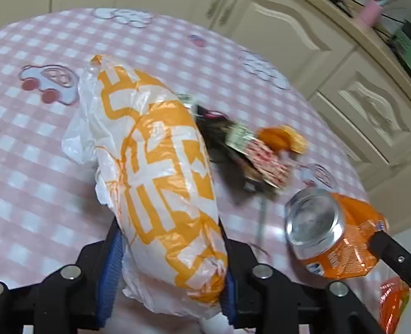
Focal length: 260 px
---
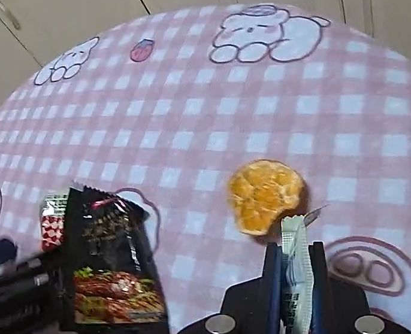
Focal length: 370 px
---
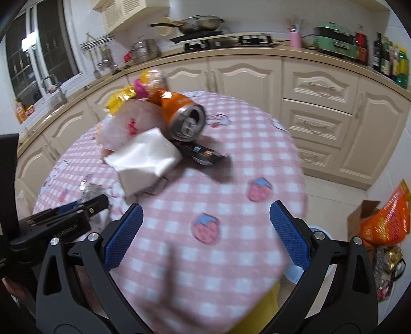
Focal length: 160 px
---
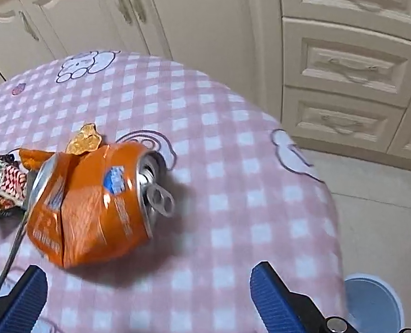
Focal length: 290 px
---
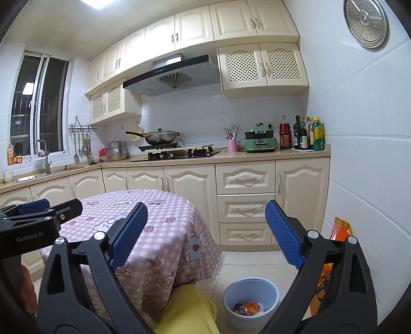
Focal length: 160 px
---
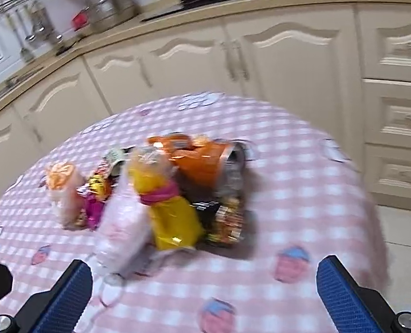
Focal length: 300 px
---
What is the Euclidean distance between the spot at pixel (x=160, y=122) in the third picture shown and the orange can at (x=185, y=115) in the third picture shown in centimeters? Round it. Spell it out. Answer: Four centimetres
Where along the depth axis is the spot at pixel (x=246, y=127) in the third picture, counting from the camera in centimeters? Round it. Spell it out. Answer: Twenty-four centimetres
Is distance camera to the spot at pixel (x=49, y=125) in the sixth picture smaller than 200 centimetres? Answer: Yep
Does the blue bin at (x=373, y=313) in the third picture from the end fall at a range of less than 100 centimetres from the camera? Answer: Yep
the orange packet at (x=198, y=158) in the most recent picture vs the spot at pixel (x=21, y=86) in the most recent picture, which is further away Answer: The spot at pixel (x=21, y=86) in the most recent picture
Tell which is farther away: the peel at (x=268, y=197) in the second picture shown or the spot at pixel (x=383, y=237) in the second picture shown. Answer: The peel at (x=268, y=197) in the second picture shown
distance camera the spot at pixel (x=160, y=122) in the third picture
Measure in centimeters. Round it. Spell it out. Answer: Twenty centimetres
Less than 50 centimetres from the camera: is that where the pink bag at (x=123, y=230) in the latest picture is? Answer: Yep
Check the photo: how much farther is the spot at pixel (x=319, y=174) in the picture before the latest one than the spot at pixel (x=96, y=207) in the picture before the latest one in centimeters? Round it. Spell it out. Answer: Forty centimetres
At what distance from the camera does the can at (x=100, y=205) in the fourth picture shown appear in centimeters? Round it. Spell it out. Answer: Fourteen centimetres
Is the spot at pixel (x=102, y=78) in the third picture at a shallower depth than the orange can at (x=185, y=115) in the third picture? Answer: Nope
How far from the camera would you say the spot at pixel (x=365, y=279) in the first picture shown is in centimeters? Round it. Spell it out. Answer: Twenty-four centimetres
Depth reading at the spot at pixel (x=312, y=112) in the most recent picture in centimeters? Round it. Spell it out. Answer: Ninety-one centimetres
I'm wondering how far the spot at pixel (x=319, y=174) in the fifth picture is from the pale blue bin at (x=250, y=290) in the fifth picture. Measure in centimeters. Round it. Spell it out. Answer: Eighty-four centimetres
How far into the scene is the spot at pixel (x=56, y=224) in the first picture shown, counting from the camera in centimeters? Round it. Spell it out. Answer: Fifteen centimetres
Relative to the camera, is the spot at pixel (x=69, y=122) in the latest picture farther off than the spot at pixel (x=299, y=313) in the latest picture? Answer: Yep
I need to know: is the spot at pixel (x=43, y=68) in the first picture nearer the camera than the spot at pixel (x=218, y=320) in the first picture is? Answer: Nope
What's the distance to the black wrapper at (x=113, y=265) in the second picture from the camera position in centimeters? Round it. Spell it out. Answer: Eighteen centimetres
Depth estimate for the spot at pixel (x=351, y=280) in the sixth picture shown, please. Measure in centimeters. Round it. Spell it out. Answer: Nine centimetres
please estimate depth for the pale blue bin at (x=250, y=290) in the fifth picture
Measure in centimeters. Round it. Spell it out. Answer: Fifty-seven centimetres
